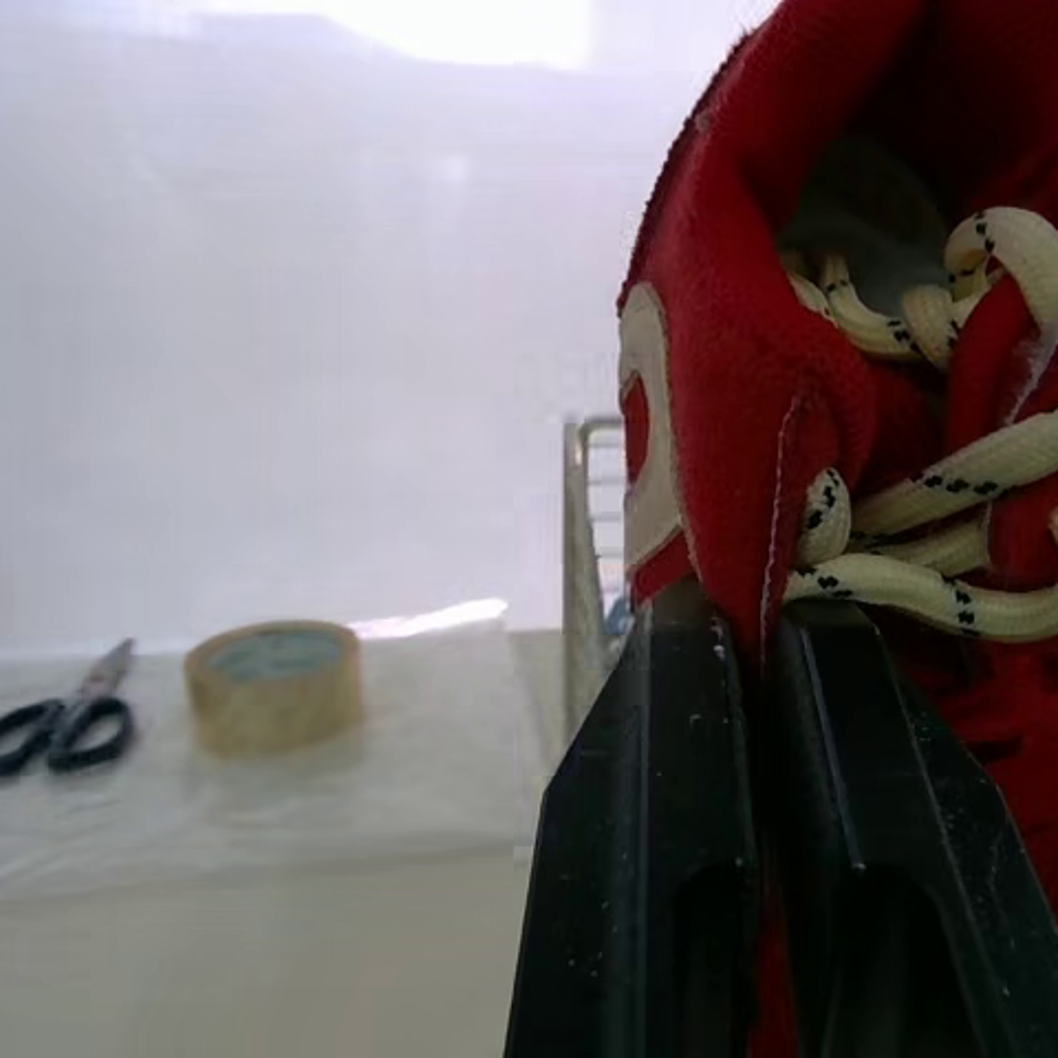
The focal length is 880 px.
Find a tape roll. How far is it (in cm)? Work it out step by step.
Pixel: (276, 682)
Edges: (187, 696), (361, 680)
Span in the image = √((361 − 187)² + (696 − 680)²) = 175 px
Physical span ≈ 10.0 cm
Depth = focal length × physical span ÷ span in the image = 880 × 10.0 ÷ 175 = 50.3 cm
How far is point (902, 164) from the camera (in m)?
0.108
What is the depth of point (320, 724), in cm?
51.0
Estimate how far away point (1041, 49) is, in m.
0.094
